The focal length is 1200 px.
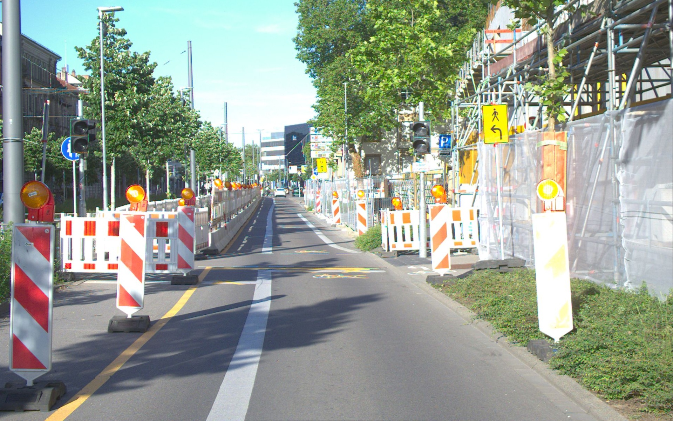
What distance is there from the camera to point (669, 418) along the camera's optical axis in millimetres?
7833

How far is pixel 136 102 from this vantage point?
3295 cm

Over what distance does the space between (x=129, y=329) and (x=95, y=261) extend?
7.51 m

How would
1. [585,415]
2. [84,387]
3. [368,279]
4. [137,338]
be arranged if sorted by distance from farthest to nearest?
[368,279] > [137,338] > [84,387] > [585,415]

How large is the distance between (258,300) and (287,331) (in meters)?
3.73

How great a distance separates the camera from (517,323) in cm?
1208

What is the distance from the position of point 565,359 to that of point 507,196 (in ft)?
38.5

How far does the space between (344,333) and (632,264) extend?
3.35 m

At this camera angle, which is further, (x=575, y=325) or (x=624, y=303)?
(x=624, y=303)

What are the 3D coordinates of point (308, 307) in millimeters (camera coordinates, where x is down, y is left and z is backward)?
(1316, 335, -15793)

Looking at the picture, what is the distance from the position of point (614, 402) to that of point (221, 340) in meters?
5.00

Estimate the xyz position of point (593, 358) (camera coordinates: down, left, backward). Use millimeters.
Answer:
(1181, -2032, -9419)

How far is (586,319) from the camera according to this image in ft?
35.6

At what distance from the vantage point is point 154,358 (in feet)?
36.0

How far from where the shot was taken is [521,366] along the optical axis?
10.6 meters

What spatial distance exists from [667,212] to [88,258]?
538 inches

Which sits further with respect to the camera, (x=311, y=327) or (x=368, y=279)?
(x=368, y=279)

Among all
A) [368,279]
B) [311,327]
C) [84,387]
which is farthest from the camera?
[368,279]

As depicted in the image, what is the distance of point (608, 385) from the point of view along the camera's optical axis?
28.2 ft

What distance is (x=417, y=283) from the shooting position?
64.7ft

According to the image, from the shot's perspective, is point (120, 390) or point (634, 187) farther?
point (634, 187)

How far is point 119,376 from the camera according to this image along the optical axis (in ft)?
32.1

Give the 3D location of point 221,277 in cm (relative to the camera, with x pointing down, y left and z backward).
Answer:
(124, 198, -2104)
